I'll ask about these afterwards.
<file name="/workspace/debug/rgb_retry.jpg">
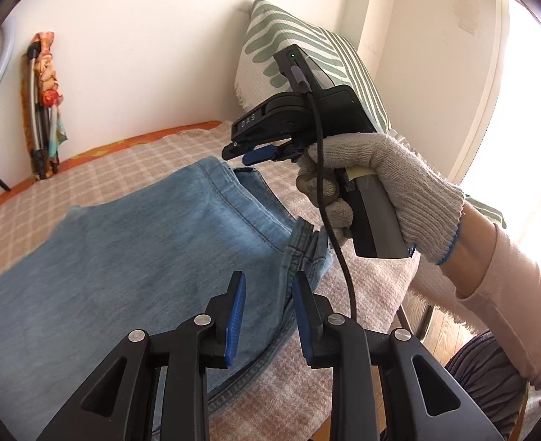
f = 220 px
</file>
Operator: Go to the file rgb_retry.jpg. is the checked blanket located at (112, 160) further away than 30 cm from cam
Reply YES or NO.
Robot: YES
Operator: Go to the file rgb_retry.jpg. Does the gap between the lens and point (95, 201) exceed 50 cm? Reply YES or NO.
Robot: NO
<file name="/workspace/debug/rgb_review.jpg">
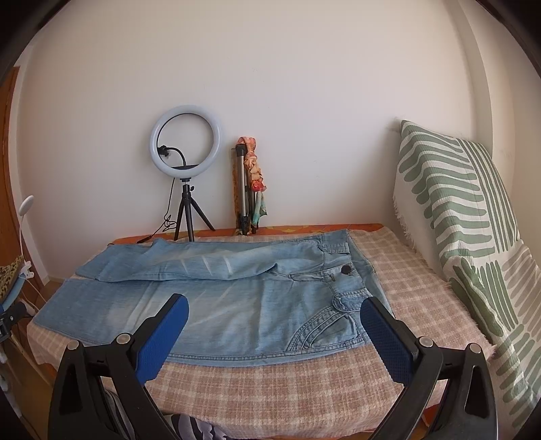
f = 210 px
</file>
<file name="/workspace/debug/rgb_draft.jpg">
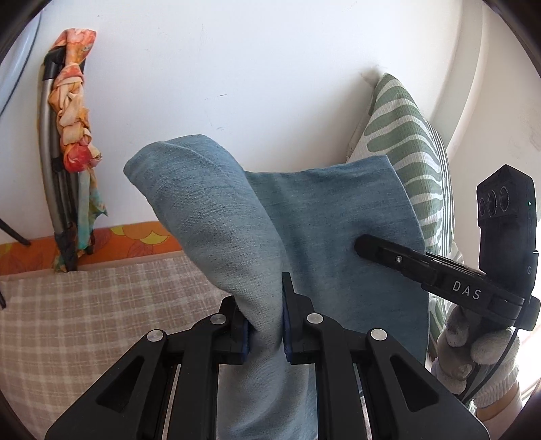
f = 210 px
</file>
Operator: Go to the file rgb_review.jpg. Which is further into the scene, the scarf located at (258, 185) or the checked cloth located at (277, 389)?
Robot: I think the scarf.
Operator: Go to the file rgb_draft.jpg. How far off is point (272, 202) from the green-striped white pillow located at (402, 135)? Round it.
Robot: approx 37 cm
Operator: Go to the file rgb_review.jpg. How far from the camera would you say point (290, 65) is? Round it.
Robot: Somewhere near 53 cm.
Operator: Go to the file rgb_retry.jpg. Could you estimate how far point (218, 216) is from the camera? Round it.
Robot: 23 cm.
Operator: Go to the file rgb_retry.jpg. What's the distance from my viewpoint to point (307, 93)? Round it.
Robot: Somewhere near 14 cm.
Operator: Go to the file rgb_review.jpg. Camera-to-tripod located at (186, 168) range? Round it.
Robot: That's 62 cm.
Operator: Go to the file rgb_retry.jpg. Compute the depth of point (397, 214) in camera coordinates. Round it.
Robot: Roughly 13 cm from the viewpoint.
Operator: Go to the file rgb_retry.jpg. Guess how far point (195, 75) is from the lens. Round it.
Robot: It's about 48 cm away.
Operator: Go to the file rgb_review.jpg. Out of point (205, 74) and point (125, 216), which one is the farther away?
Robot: Point (125, 216) is the more distant one.
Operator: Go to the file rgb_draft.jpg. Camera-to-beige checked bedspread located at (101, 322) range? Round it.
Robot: Its depth is about 18 cm.
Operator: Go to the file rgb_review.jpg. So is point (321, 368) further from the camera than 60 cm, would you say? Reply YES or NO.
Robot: NO
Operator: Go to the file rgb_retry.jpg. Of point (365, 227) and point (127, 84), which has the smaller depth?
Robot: Point (365, 227), it seems.
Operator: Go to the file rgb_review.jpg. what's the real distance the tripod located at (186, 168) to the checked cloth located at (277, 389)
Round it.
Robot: Best guess: 65 cm.
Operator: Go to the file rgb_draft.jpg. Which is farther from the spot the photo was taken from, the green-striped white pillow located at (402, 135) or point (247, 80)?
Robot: The green-striped white pillow located at (402, 135) is more distant.
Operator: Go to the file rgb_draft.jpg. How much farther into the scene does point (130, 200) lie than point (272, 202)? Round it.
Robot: About 12 cm.
